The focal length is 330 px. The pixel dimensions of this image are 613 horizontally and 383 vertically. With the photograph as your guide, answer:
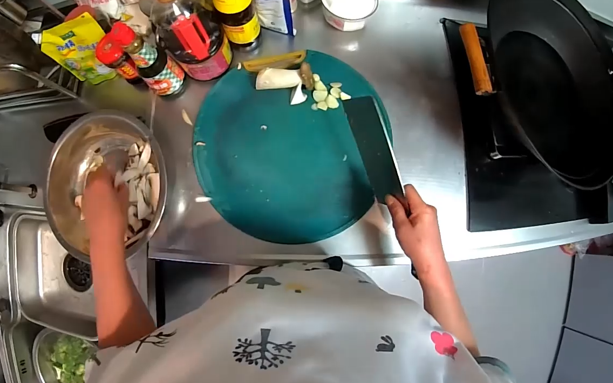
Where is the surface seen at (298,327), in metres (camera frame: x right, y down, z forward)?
(-0.004, 0.125, 0.286)

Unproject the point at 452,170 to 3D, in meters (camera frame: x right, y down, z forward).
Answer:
(0.284, -0.034, 0.598)

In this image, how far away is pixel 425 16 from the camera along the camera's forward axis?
24.44 inches

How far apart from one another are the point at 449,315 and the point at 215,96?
1.789 feet

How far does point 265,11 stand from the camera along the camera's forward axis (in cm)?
53.2

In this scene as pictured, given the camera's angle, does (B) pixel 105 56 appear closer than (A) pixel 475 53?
No

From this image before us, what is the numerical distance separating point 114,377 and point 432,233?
419 millimetres

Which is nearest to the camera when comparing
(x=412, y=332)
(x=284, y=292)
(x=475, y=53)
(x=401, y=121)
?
(x=412, y=332)

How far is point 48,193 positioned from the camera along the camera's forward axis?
50.9 centimetres

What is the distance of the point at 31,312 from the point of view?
64.1 centimetres

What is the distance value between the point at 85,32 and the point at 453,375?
2.372 ft

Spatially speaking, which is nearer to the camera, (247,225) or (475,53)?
(475,53)

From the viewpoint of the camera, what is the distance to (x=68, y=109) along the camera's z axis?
0.62 meters

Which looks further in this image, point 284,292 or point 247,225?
point 247,225

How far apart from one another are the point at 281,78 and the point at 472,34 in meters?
0.33

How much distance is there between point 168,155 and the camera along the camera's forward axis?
599 millimetres

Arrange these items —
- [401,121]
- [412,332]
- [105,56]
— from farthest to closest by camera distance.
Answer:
[401,121] → [105,56] → [412,332]

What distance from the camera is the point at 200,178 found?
57.9 cm

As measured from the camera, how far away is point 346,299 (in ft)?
1.11

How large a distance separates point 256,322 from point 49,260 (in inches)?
29.60

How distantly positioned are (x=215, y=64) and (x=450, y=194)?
49.7 centimetres

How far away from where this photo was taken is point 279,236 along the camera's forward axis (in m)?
0.59

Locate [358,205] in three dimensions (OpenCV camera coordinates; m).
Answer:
(0.092, 0.026, 0.579)
